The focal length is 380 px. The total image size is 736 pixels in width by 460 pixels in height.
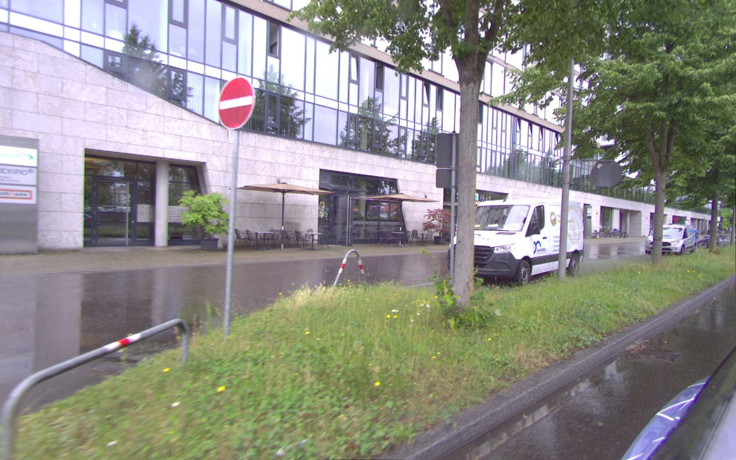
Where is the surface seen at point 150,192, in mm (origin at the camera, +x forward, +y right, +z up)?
(16130, -9017, 1357)

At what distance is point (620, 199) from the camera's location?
47.1m

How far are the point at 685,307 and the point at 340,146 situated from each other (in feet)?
51.5

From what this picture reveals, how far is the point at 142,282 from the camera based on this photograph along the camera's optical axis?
8450mm

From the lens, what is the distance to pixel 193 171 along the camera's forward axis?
56.9 ft

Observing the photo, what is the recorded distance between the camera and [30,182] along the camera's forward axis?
11534 millimetres

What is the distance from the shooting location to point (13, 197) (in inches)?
444

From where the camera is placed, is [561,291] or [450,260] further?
[450,260]

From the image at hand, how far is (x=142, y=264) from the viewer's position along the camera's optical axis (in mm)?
10814

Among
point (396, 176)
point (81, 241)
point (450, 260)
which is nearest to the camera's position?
point (450, 260)

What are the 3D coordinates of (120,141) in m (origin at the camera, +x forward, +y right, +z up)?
(13.56, -8.63, 2.89)

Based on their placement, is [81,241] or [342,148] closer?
[81,241]

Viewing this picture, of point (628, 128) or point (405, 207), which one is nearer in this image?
point (628, 128)

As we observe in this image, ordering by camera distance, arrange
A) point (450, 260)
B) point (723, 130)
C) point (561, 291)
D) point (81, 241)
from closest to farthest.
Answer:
point (561, 291), point (450, 260), point (81, 241), point (723, 130)

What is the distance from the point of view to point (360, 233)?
71.7 feet

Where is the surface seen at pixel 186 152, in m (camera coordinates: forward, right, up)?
(14.97, -6.95, 2.78)

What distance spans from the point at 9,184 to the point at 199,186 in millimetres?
6504

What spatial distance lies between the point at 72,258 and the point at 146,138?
4.92 meters

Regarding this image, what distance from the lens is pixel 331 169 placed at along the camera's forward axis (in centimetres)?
1961

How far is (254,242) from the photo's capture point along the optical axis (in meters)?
16.8

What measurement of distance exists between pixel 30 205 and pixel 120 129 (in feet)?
12.1

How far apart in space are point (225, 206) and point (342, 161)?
6559mm

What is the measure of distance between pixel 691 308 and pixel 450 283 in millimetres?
4725
